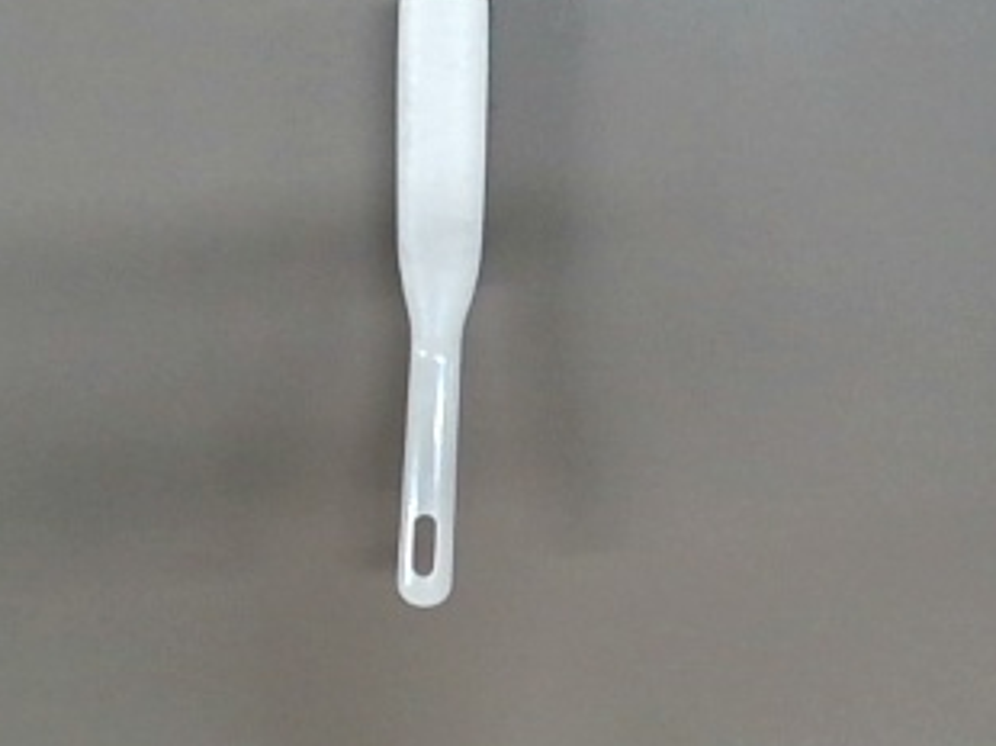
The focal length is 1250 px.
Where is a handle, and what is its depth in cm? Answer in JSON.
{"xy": [435, 364], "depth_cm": 58.5}
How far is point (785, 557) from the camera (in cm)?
64.3
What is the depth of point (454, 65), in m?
0.54
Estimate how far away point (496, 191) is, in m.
0.59
